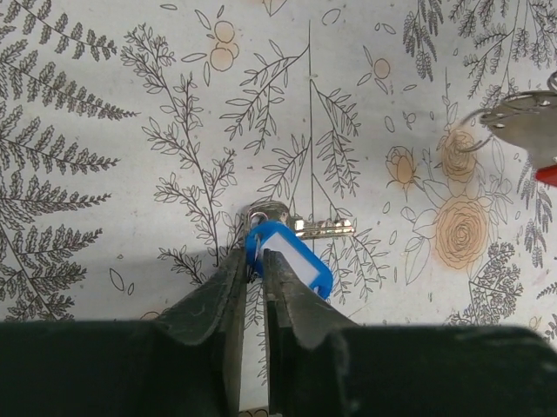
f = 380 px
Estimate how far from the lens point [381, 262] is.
18.4 centimetres
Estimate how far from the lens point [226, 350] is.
7.1 centimetres
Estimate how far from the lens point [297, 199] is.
16.1 centimetres
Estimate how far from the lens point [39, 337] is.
3.1 centimetres
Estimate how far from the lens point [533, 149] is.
16.9 centimetres
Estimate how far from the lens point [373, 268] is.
18.2 centimetres
